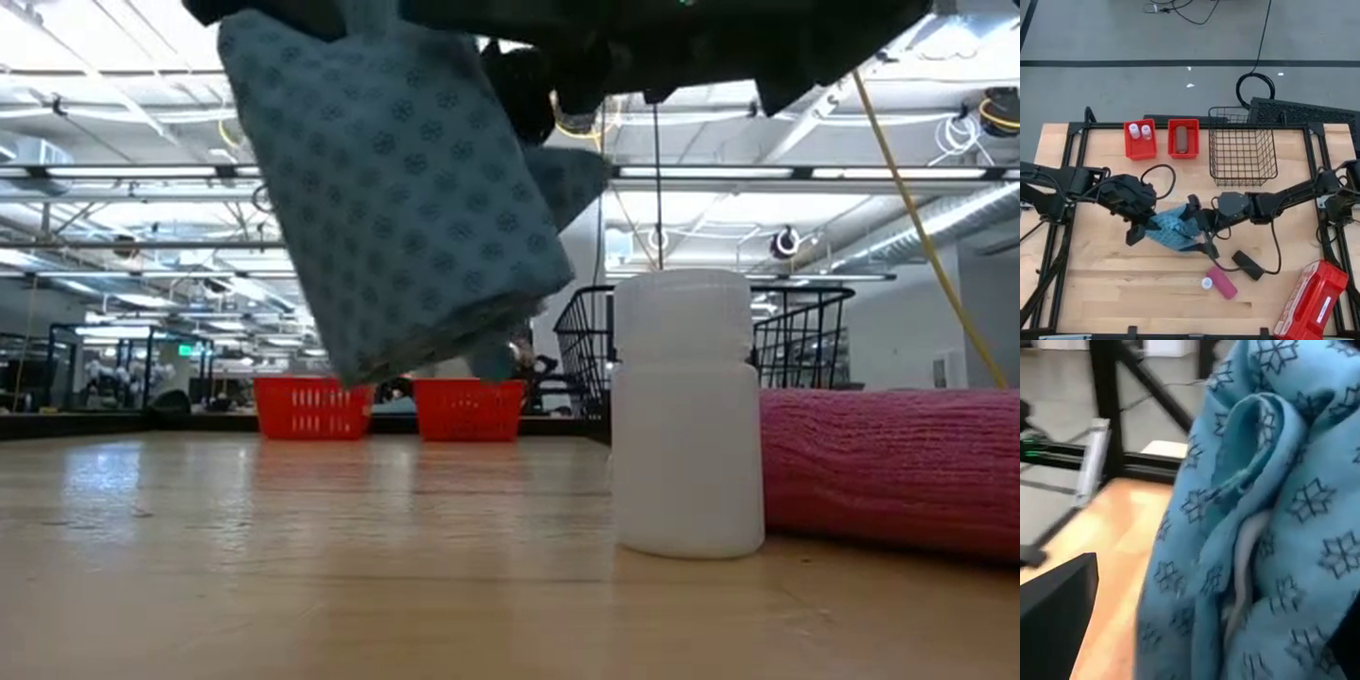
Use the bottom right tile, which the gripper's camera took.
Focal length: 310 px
The cloth @ column 1290, row 500 sits 1.8 inches from the gripper's fingertips.
